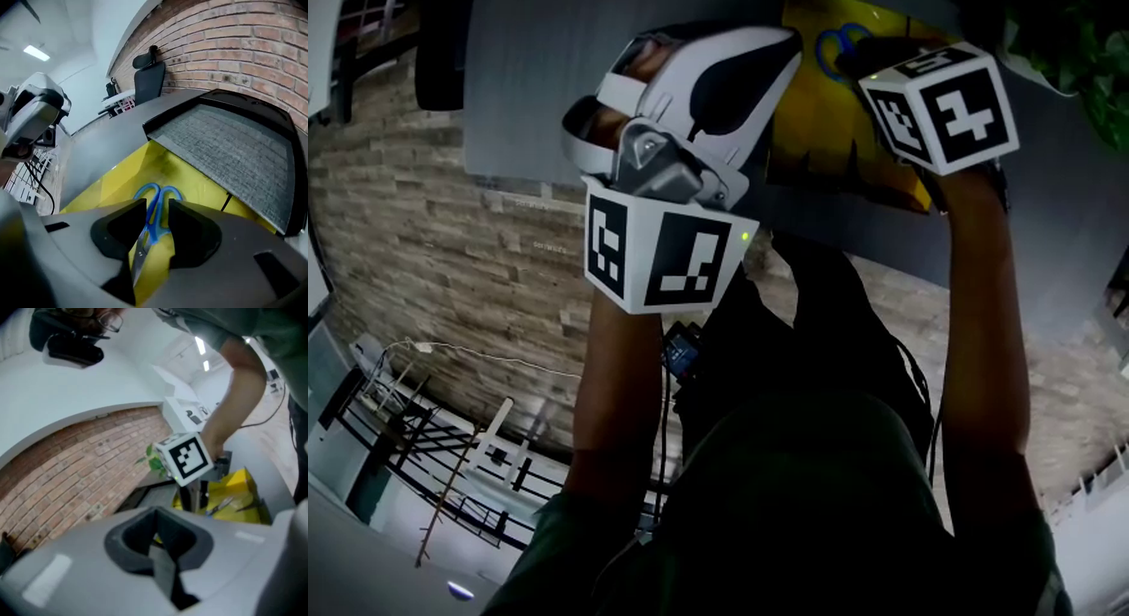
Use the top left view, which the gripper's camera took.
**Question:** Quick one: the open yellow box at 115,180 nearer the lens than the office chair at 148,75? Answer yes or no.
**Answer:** yes

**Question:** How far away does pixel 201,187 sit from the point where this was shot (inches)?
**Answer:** approx. 4.4 inches

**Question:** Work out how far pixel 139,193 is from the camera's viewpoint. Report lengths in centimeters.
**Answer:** approx. 13.1 centimeters

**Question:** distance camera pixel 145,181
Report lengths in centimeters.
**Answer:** approx. 14.4 centimeters

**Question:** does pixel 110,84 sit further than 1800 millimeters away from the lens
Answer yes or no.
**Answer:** yes

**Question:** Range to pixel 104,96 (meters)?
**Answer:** approx. 2.827 meters

